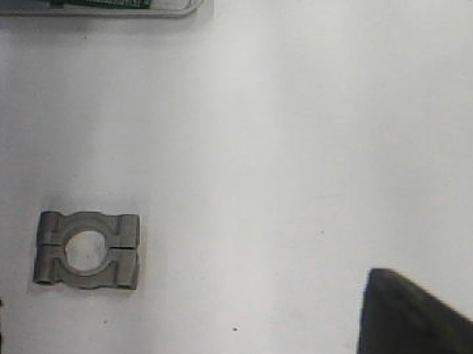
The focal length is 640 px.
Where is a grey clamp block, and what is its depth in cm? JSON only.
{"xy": [118, 271], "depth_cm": 32.5}
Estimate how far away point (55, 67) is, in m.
0.392
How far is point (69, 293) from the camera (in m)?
0.332
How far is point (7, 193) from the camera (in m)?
0.357
